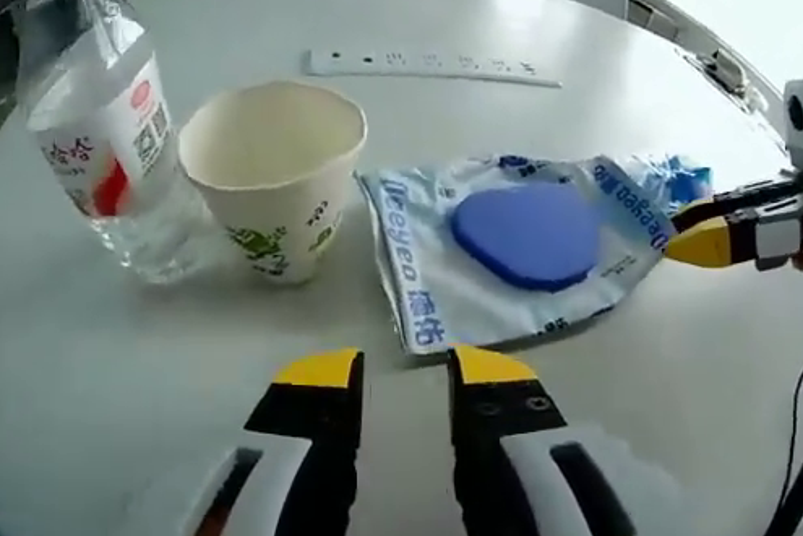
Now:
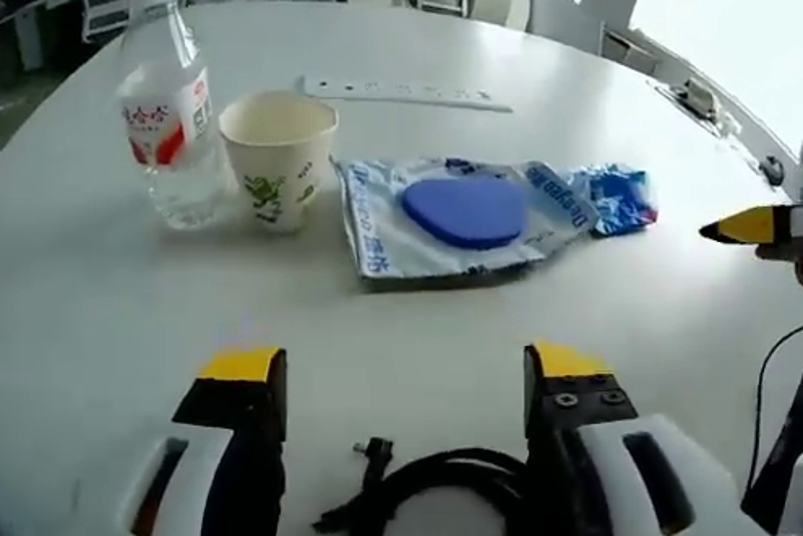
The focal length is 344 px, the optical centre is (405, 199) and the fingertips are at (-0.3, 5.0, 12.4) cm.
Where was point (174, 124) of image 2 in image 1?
[107, 160]
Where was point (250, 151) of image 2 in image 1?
[230, 197]
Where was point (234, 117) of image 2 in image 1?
[202, 140]
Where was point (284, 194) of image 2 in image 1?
[288, 245]
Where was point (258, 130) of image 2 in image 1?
[241, 161]
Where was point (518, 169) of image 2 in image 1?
[584, 168]
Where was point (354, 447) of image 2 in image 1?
out of view
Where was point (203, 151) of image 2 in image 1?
[162, 188]
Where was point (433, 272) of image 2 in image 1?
[501, 335]
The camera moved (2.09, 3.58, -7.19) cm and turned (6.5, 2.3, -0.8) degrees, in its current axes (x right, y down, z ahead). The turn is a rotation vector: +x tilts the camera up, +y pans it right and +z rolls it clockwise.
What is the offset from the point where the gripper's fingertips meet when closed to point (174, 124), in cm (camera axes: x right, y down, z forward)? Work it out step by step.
Same point in image 1: (107, 160)
Lens distortion: too large to triangulate
Depth by eye ≈ 15.2 cm
Right of the camera ≈ -12.5 cm
Down from the camera ≈ -4.0 cm
Offset = (right, down, depth) − fingertips = (-12.5, -4.0, 15.2) − (-0.3, 5.0, 12.4) = (-12.2, -9.0, 2.8) cm
Is that point where the fingertips would close? no
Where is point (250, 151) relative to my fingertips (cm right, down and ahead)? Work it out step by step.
Same point in image 1: (230, 197)
Lens distortion: large, but it mostly cancels out here
With the camera's turn undone = (230, 197) rotated by (-6.5, -2.3, 0.8) degrees = (211, 234)
Disparity in y = 234 − 151 = 83 px
Pixels from centre = 234 − 199 = 35 px
Depth = (focal length × move down − pixels from centre × move ahead) ÷ disparity = (344 × 3.58 − 35 × (-7.19)) ÷ 83 = (1231.52 − (-251.65)) ÷ 83 = 1483.17 ÷ 83 = 17.9 cm
Right of the camera ≈ -8.7 cm
Down from the camera ≈ -2.7 cm
Offset = (right, down, depth) − fingertips = (-8.7, -2.7, 17.9) − (-0.3, 5.0, 12.4) = (-8.4, -7.7, 5.5) cm
Is that point where the fingertips would close? no
